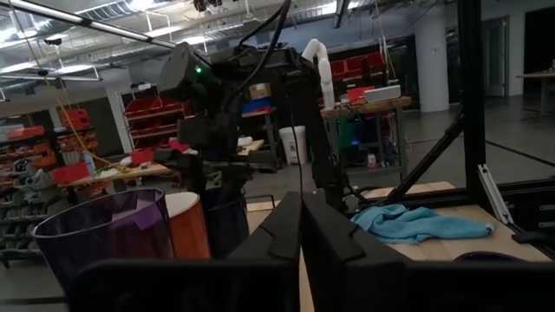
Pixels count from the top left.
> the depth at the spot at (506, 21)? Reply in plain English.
The spot at (506, 21) lies at roughly 5.06 m from the camera.
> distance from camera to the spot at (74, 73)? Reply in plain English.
The range from the camera to the spot at (74, 73) is 4.81 m.
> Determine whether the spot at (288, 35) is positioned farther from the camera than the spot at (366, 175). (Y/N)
Y
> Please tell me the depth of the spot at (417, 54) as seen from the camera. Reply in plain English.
The spot at (417, 54) is at a depth of 5.04 m.
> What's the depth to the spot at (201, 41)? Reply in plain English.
Along the camera's viewing axis, the spot at (201, 41) is 4.92 m out.
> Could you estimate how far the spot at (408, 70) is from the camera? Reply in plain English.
From the look of it, the spot at (408, 70) is 5.11 m from the camera.
